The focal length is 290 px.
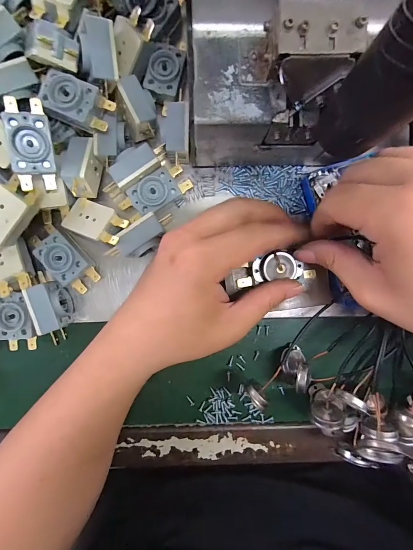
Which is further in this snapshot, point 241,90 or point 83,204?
point 83,204

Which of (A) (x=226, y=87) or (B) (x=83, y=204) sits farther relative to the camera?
(B) (x=83, y=204)

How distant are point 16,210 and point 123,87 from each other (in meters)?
0.117

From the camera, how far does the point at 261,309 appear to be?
0.651 feet

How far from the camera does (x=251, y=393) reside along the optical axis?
22.5cm

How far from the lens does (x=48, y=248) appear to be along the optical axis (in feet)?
0.722

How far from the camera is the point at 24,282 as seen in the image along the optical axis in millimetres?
217

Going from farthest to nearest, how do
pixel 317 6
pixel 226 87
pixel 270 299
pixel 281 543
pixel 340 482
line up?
1. pixel 340 482
2. pixel 281 543
3. pixel 270 299
4. pixel 226 87
5. pixel 317 6

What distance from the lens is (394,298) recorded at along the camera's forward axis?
15.1 cm

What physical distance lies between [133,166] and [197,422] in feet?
0.752

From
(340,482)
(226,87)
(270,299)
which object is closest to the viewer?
(226,87)

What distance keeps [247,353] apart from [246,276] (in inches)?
3.41

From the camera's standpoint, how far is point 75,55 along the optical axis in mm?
193

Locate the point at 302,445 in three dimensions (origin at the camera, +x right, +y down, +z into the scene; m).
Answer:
(0.089, 0.159, 0.271)

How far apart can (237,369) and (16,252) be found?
0.677ft

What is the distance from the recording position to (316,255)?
19.3 cm

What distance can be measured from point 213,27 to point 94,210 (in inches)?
5.38

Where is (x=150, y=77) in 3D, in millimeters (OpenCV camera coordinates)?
(-43, -152, 224)

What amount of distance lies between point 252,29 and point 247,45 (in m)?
0.010

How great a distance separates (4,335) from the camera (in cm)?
22.5

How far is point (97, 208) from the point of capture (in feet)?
0.710

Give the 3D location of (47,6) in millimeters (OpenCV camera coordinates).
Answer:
(-105, -178, 193)

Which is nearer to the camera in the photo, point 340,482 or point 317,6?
point 317,6
